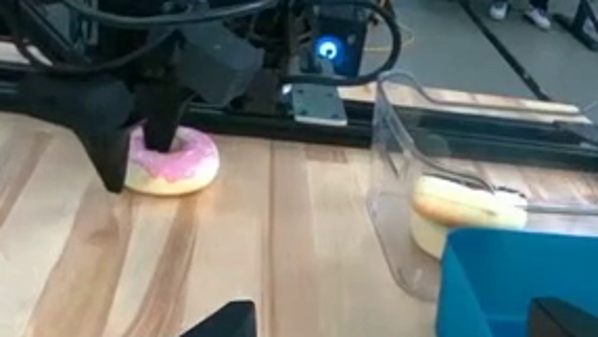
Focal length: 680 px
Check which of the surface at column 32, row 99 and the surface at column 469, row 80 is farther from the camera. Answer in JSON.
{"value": "surface at column 469, row 80"}
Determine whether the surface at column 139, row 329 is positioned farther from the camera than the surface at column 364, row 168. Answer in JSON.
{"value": false}
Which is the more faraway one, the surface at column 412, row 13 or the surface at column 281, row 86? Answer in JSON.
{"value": "surface at column 412, row 13"}
